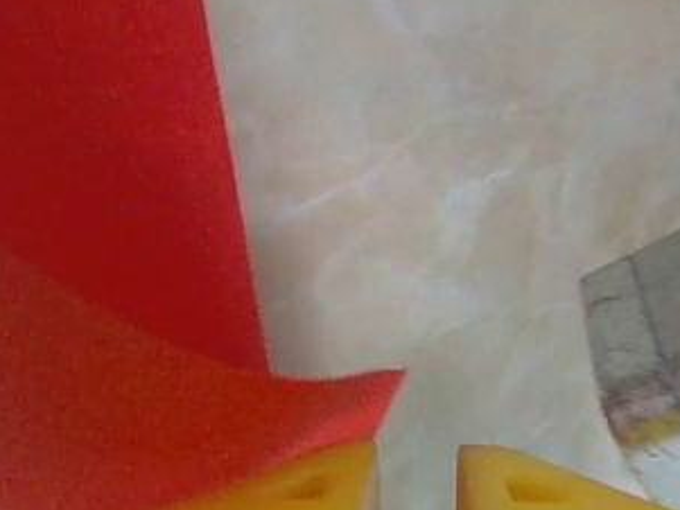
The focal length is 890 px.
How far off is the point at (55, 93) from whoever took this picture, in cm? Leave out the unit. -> 10
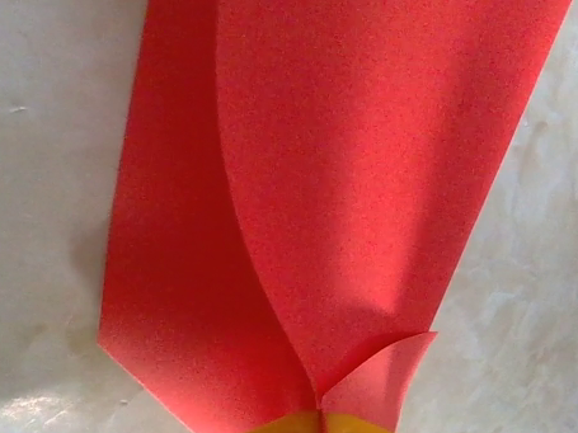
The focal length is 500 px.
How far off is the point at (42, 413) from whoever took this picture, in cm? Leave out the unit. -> 9
